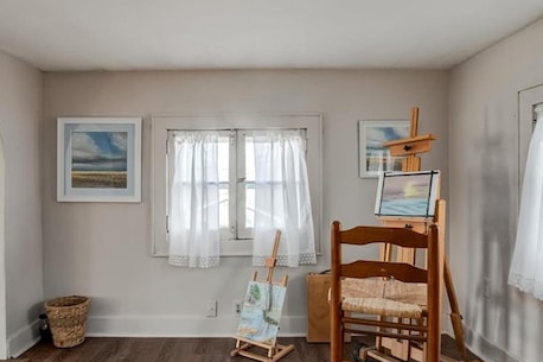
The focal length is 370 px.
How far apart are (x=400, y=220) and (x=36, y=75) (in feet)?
10.8

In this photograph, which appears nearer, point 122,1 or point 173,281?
point 122,1

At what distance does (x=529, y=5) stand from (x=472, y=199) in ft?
4.85

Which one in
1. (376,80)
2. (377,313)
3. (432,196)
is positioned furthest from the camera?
(376,80)

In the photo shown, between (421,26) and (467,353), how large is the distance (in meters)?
2.52

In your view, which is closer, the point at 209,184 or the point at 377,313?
the point at 377,313

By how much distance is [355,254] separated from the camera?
3.44m

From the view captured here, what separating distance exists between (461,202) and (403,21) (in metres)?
1.68

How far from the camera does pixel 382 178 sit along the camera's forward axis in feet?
9.33

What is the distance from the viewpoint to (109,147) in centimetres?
328

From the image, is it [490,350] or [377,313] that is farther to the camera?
[490,350]

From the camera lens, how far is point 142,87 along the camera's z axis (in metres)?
3.33

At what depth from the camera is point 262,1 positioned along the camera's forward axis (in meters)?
2.12

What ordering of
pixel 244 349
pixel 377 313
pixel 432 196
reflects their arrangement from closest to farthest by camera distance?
pixel 377 313 < pixel 432 196 < pixel 244 349

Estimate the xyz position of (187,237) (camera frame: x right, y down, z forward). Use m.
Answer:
(-0.75, 0.51, 3.24)

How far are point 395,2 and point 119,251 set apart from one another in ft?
9.45

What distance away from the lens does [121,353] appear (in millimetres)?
2875

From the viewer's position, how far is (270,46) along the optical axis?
282cm

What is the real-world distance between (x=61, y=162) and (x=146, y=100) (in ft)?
3.14

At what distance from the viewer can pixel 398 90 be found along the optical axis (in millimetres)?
3487

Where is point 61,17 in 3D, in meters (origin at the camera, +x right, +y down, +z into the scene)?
(-1.31, -1.02, 2.23)

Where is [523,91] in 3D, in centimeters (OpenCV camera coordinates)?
(168, -59, 265)

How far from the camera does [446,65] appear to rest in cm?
340
